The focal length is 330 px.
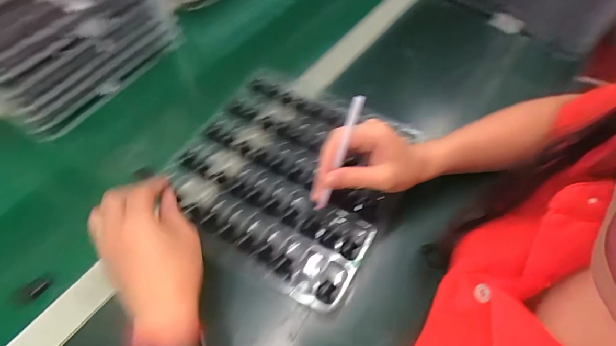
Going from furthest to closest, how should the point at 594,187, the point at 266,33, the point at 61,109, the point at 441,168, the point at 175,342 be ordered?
the point at 266,33 → the point at 61,109 → the point at 441,168 → the point at 175,342 → the point at 594,187

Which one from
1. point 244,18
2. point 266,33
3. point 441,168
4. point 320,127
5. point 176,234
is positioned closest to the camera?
point 176,234

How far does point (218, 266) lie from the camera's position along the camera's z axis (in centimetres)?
35.3

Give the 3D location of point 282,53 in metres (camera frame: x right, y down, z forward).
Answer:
(-0.098, -0.452, 1.253)

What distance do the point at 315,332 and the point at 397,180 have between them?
0.588 feet

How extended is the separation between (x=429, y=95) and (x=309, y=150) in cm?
30.6

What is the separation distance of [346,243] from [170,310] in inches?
6.95

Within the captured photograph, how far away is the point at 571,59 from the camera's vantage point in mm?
548

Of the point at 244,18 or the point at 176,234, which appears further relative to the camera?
the point at 244,18

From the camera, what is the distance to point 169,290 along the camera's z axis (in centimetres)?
25.0

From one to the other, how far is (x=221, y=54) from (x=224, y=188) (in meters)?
0.786

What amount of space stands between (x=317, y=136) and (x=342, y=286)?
18.8cm

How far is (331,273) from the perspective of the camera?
0.331 meters

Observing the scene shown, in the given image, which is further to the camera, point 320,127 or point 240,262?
point 320,127

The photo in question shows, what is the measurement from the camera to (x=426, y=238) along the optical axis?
1.266 ft

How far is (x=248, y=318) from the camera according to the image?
1.151ft

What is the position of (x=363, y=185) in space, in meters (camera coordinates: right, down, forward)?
(0.052, 0.012, 0.310)

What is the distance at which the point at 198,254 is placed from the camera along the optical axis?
0.287 meters

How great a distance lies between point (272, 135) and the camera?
419mm

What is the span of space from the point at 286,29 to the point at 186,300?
0.999 metres

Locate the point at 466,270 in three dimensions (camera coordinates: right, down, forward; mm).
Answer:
(125, 77, 261)

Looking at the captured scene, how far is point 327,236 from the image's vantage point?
0.353 metres

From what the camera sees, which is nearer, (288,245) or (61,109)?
(288,245)
